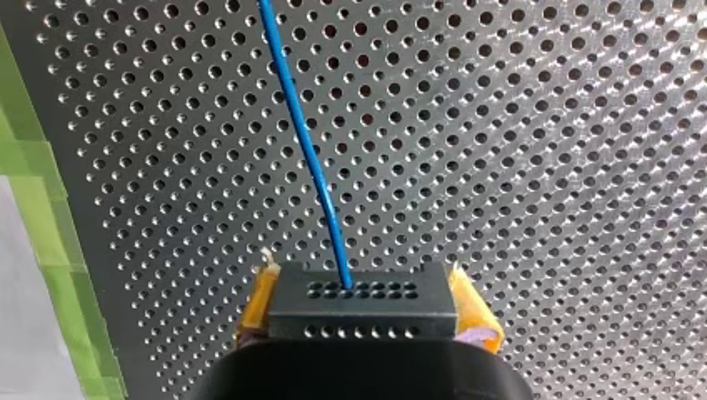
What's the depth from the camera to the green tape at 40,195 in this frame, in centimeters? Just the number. 38.7
